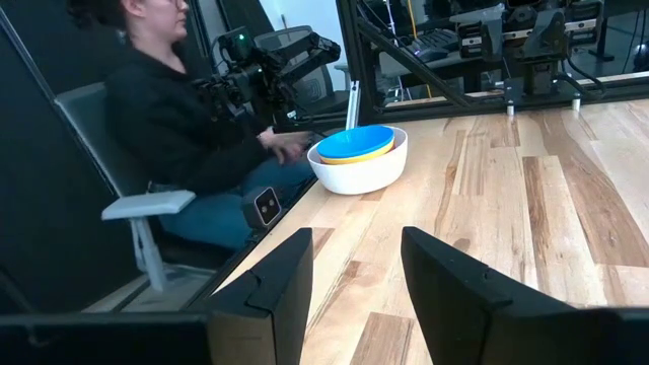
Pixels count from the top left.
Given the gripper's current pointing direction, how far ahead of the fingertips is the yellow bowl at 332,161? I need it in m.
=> 0.368m.
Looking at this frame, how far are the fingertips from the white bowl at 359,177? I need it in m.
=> 0.376m.
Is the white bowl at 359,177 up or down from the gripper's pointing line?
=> Down.
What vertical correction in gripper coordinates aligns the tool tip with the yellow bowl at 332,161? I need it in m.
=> 0.084m down.
